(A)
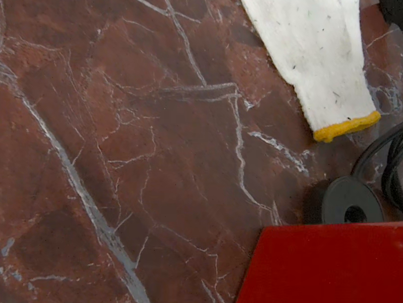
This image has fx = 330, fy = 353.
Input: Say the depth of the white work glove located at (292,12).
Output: about 26.7 centimeters
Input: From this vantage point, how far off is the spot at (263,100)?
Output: about 24.8 centimeters
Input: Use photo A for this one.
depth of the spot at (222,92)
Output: about 23.2 centimeters
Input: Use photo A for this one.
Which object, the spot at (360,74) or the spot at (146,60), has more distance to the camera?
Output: the spot at (360,74)
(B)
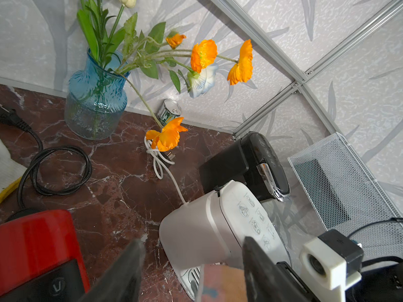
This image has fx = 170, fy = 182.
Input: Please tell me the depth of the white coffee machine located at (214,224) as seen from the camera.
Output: about 31.2 centimeters
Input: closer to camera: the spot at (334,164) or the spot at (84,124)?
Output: the spot at (84,124)
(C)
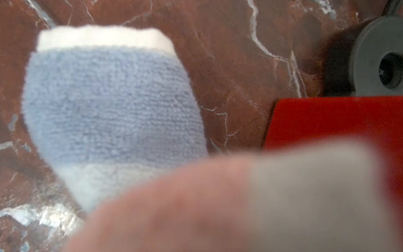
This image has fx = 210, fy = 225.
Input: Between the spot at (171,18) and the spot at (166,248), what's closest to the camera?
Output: the spot at (166,248)
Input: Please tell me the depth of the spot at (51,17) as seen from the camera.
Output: about 9.3 centimeters
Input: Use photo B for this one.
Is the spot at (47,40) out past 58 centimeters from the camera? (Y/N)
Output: N
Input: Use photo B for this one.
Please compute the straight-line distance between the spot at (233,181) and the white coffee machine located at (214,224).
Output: about 8.7 centimeters
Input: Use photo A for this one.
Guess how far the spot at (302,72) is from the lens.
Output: about 26.1 centimeters
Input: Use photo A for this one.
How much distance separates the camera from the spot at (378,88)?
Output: about 31.4 centimeters
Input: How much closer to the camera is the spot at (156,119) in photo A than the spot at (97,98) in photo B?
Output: 15.7 centimeters
